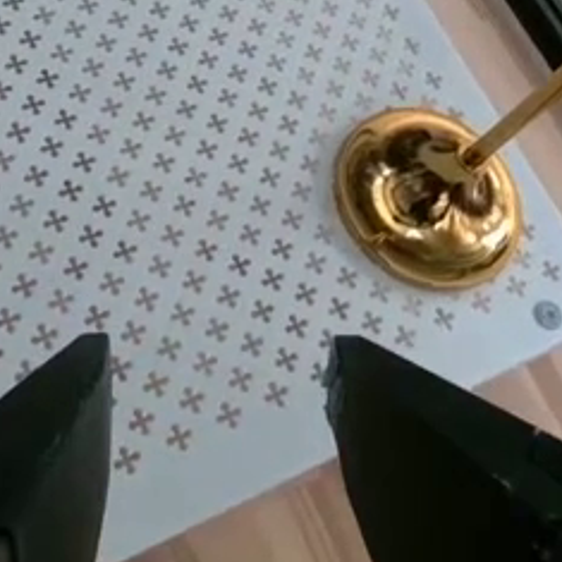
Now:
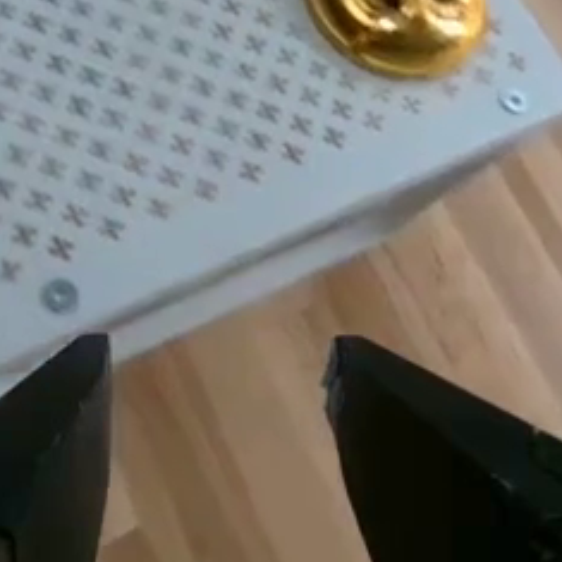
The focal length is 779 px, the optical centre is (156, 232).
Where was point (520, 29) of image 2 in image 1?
[553, 235]
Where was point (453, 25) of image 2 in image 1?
[486, 239]
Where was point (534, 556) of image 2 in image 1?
on the gripper
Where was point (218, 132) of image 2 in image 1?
[243, 347]
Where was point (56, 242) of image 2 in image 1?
hidden
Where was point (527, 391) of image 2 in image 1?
out of view
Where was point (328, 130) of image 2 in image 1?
hidden
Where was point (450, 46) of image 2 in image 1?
[484, 257]
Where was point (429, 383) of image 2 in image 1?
on the gripper
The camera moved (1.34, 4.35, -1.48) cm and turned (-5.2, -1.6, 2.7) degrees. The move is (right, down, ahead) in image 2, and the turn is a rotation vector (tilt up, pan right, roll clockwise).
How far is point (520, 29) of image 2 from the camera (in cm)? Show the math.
Same point in image 1: (553, 235)
Lens distortion: small
Without the rotation = (553, 235) rotated by (5.2, 1.6, -2.7) degrees = (581, 144)
Parallax in y = 144 - 29 = 115 px
Pixels from centre = 144 - 232 = -88 px
Depth = (focal length * move down - pixels from centre * move ahead) / parallax = (779 * 4.35 - (-88) * (-1.48)) / 115 = (3388.65 - 130.24) / 115 = 3258.41 / 115 = 28.3 cm
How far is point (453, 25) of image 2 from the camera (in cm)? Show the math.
Same point in image 1: (486, 239)
Lens distortion: small
Without the rotation = (486, 239) rotated by (5.2, 1.6, -2.7) degrees = (512, 151)
Parallax in y = 151 - 25 = 126 px
Pixels from centre = 151 - 232 = -81 px
Depth = (focal length * move down - pixels from centre * move ahead) / parallax = (779 * 4.35 - (-81) * (-1.48)) / 126 = (3388.65 - 119.88) / 126 = 3268.77 / 126 = 25.9 cm
